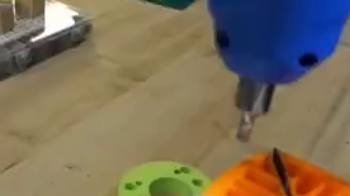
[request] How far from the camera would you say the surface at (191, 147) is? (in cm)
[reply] 48.5 cm.
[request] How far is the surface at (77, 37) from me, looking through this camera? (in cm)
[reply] 67.5 cm.
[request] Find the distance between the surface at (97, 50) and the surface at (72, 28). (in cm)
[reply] 4.5 cm.
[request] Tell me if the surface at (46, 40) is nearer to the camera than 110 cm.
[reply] Yes.
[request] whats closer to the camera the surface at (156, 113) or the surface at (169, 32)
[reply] The surface at (156, 113).
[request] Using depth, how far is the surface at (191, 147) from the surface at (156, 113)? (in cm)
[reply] 7.3 cm.
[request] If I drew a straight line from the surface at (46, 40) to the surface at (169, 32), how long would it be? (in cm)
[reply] 21.5 cm.
